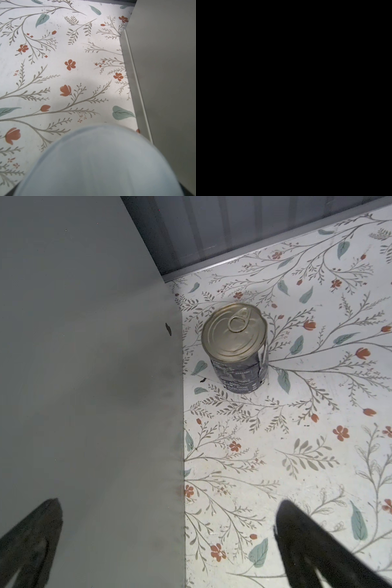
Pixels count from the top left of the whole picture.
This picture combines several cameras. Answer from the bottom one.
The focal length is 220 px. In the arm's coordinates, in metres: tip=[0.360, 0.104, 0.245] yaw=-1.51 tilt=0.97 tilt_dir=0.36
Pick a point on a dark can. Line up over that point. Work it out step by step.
Dark can: at (236, 345)
Where the gripper would land: (235, 501)
Error right in the picture ≈ 0.034 m
Error up in the picture ≈ 0.151 m
Picture right, in the arm's axes = (cos(yaw), sin(yaw)) = (cos(-1.51), sin(-1.51)) = (0.061, -0.998)
Picture up, in the arm's axes = (-sin(yaw), cos(yaw)) = (0.998, 0.061)
Move = error right * picture right + error up * picture up = 0.034 * (0.061, -0.998) + 0.151 * (0.998, 0.061) = (0.153, -0.025) m
Goal = tip + move = (0.360, 0.104) + (0.153, -0.025) = (0.513, 0.079) m
Length of the move = sqrt(0.153^2 + (-0.025)^2) = 0.155 m
Lined up already (within 0.02 m)? 0.155 >= 0.02, so no
